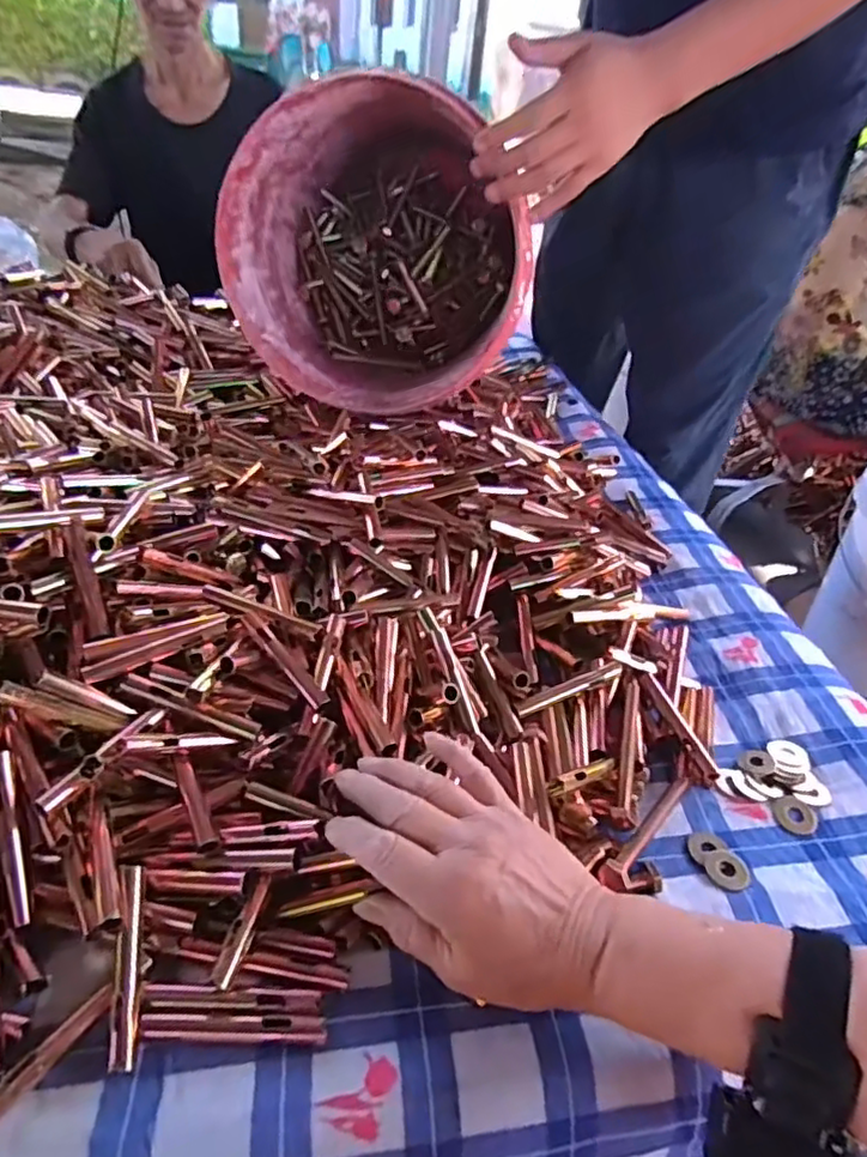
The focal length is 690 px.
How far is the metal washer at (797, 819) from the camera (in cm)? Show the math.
Endpoints: (770, 802), (816, 830)
Actual size ~ 3.5 cm
Size in the image = sqrt((816 - 770)**2 + (830 - 802)**2) = 54 px
Distance from the camera = focal length * actual size / size in the image = 690 * 3.5 / 54 = 44.7 cm
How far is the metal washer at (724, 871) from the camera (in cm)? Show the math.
Endpoints: (704, 870), (749, 870)
Actual size ~ 2.6 cm
Size in the image = 749 - 704 = 45 px
Distance from the camera = focal length * actual size / size in the image = 690 * 2.6 / 45 = 39.9 cm
